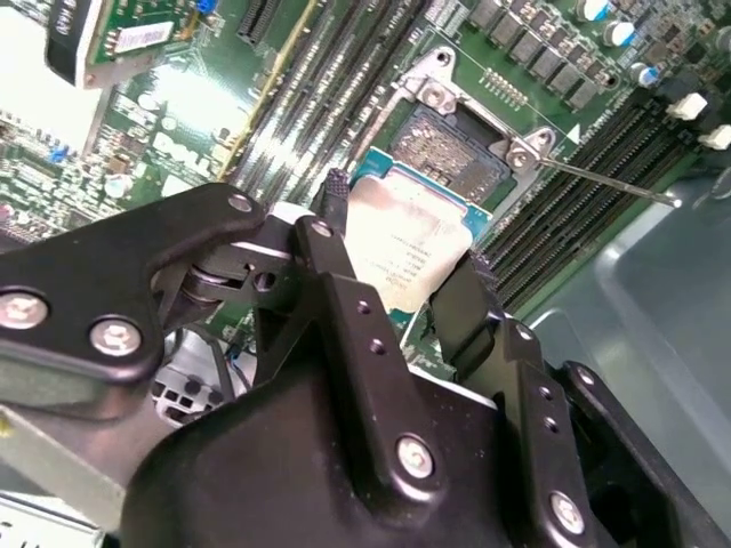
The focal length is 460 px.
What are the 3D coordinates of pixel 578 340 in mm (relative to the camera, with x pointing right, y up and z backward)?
(100, -32, -209)

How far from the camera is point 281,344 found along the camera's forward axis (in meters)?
0.097

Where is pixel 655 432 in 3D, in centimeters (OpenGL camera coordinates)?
(10.2, -5.6, -15.7)

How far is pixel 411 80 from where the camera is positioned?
0.183 metres

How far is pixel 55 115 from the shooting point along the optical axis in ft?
0.622

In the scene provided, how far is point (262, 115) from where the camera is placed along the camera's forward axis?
192 millimetres

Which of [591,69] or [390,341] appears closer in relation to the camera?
[390,341]

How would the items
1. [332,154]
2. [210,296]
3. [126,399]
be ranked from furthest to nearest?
[332,154], [210,296], [126,399]

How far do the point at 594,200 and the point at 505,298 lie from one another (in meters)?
0.065

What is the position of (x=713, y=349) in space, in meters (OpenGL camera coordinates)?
(0.122, -0.027, -0.156)

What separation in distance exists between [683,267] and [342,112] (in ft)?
0.506

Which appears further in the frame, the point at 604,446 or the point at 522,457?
the point at 604,446

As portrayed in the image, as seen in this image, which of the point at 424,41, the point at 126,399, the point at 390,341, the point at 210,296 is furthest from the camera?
the point at 424,41

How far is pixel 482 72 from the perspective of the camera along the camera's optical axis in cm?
18.1

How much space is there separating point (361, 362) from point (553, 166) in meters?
0.149

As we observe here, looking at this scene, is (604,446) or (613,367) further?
(613,367)

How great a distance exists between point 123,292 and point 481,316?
0.092 metres

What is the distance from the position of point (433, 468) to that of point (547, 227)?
0.178 metres

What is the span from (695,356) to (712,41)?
0.121m

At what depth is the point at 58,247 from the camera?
0.068 m

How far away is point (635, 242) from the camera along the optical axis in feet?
0.689

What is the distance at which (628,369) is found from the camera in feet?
0.588

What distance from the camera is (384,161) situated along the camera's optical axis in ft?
0.447
